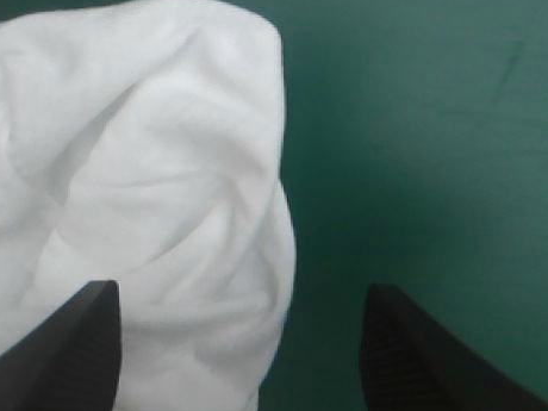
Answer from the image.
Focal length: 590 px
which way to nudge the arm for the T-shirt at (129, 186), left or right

Left

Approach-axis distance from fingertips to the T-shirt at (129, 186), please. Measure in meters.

0.018 m

